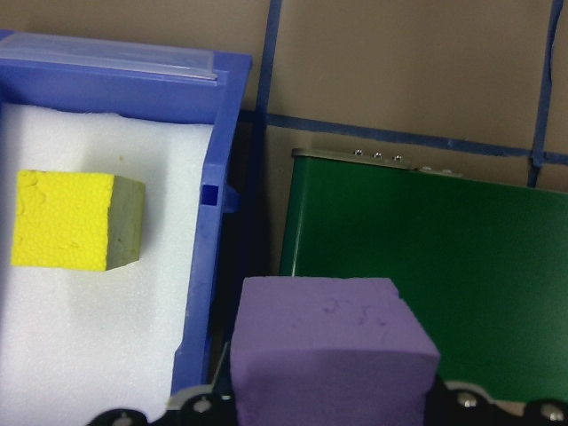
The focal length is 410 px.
Would you say the point at (30, 91) lies more than 69 cm from where the camera is?
A: Yes
B: No
B

distance from camera to the point at (80, 344)?
A: 7.2 cm
B: 30.8 cm
C: 3.5 cm
D: 14.9 cm
B

how about the purple block at pixel (334, 351), is it farther than 6 cm from the camera
A: No
B: Yes
B

Estimate the camera's range to the point at (475, 324).
A: 170.4 cm
B: 51.3 cm
C: 93.4 cm
D: 28.1 cm
D

How much distance lies between the point at (221, 270) and the purple block at pixel (334, 351), point to point?
A: 14.4 cm
B: 23.2 cm
B

Taking 20 cm as the threshold, is the point at (221, 270) beyond it from the camera?
A: No
B: Yes
B

